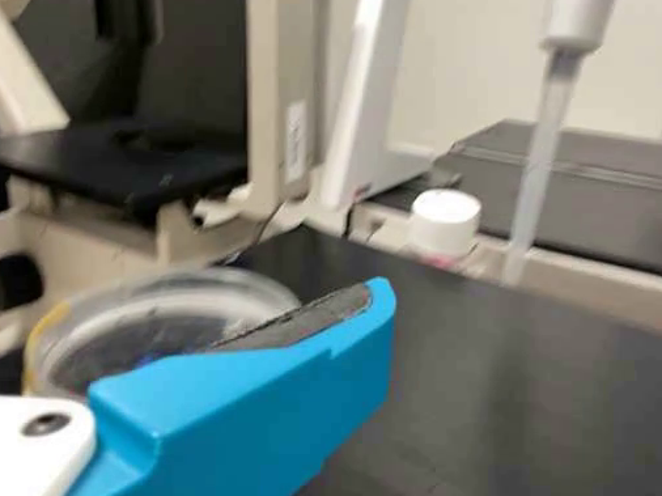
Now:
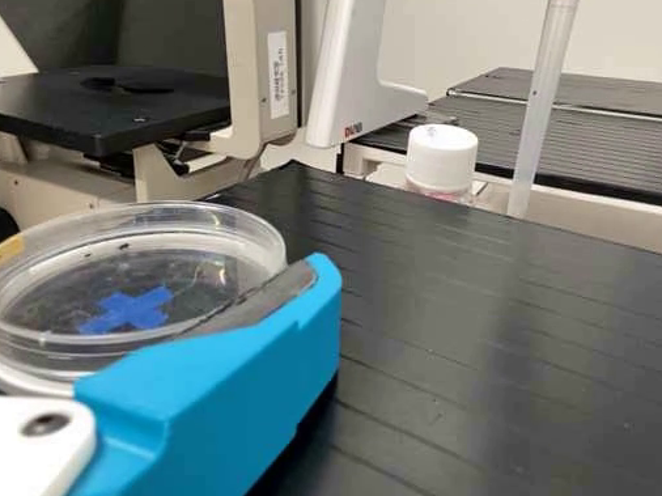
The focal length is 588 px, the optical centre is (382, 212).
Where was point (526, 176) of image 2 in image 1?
[522, 242]
